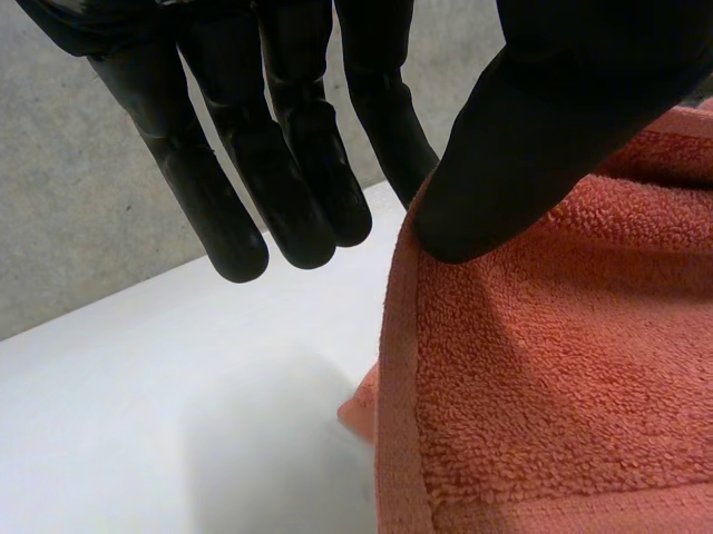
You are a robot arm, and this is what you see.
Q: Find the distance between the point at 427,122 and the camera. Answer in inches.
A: 29.9 in
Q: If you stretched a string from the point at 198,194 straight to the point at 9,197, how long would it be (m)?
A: 0.549 m
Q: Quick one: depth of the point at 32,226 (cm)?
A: 54.1 cm
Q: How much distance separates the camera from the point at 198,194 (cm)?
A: 12.8 cm
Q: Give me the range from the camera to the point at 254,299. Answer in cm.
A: 42.6 cm
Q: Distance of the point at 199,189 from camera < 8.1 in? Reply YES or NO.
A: YES
